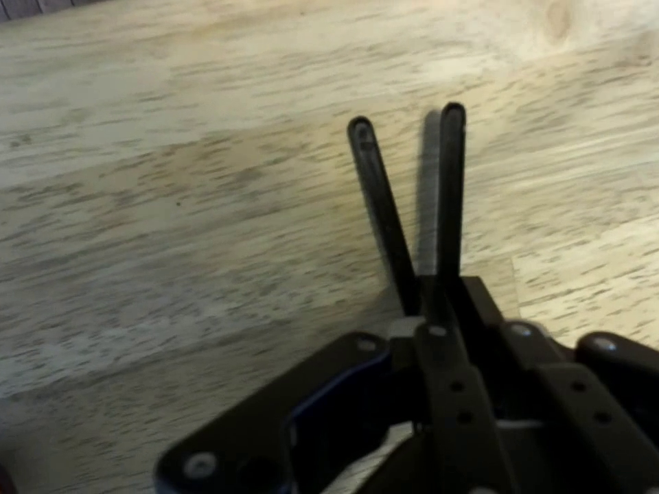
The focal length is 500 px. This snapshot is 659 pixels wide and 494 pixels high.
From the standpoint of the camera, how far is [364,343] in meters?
0.118

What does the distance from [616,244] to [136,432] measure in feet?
0.605

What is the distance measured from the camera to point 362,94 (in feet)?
0.523

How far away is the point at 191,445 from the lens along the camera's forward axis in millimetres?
89

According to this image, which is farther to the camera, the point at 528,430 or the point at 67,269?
the point at 67,269

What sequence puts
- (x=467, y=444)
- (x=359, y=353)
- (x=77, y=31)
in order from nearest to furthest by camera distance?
(x=467, y=444) → (x=359, y=353) → (x=77, y=31)

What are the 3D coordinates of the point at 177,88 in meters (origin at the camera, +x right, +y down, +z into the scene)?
(-0.045, -0.047, 0.153)

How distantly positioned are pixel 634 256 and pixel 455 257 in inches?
2.92

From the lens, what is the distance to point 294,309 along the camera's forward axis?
173mm

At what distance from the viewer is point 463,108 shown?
15.9cm

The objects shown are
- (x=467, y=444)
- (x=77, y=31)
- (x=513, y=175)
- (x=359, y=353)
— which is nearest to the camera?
(x=467, y=444)

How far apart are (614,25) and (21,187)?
0.195 meters

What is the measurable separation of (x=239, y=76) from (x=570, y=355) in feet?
0.399

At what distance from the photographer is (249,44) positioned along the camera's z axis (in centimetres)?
15.3

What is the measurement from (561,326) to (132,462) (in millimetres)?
163

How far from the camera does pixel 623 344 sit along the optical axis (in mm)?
115

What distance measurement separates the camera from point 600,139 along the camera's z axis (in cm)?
17.1

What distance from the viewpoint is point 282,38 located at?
15.4 centimetres

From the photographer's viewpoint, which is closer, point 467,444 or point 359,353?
point 467,444

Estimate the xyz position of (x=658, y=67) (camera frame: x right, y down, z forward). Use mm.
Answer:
(113, -62, 167)

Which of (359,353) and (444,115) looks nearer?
(359,353)

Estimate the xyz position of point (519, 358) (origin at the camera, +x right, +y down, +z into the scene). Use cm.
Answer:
(4.3, 2.5, 11.2)

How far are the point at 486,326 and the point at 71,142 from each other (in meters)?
0.131
